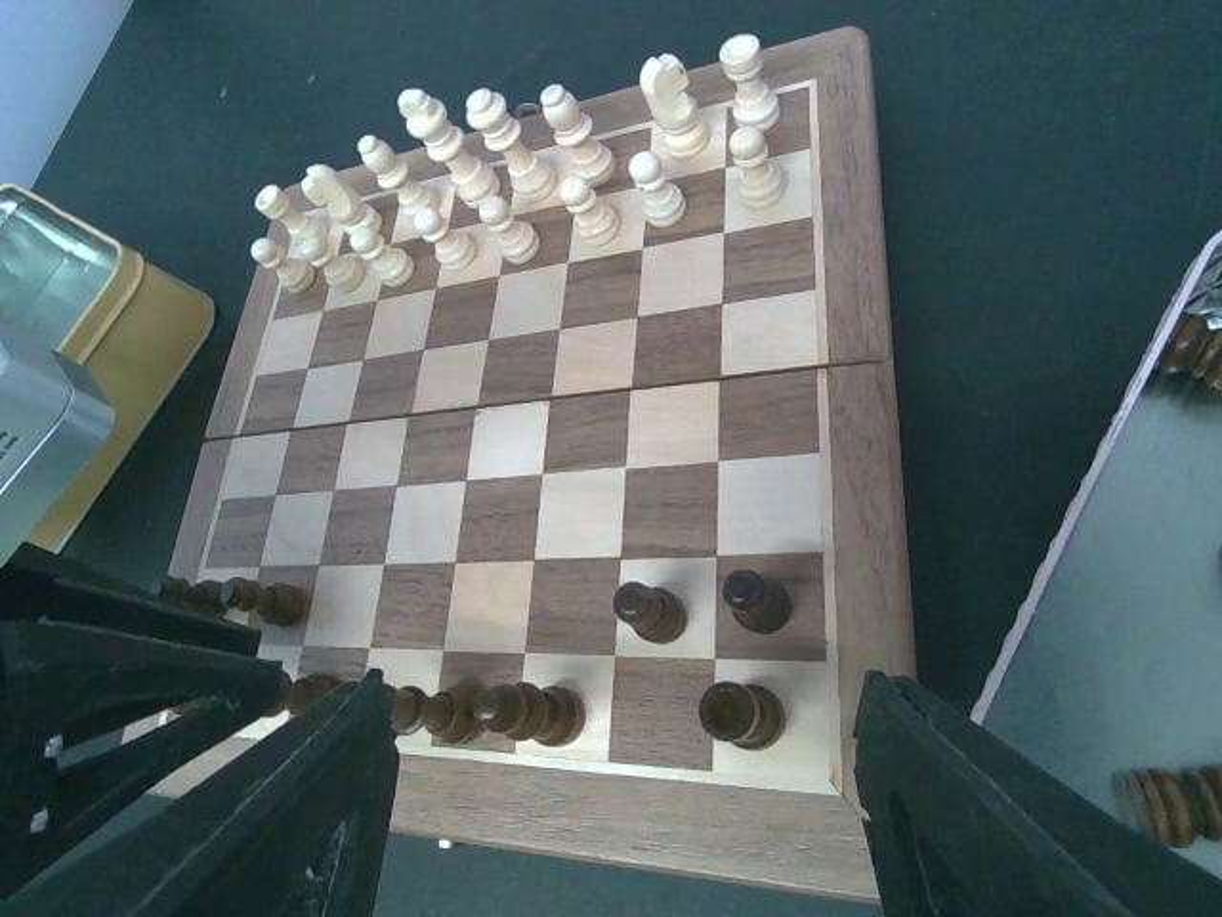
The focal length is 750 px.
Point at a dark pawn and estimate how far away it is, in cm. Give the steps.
Location: (739, 715)
Edges: (738, 745), (744, 686)
Apparent size = sqrt((744 - 738)^2 + (745 - 686)^2) = 59 px
Real size: about 1.4 cm
Distance = focal length * real size / apparent size = 750 * 1.4 / 59 = 17.8 cm
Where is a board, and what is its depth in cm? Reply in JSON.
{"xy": [451, 453], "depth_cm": 27.4}
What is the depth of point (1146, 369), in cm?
17.1
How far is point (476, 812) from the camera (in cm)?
22.2
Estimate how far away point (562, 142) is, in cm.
27.9
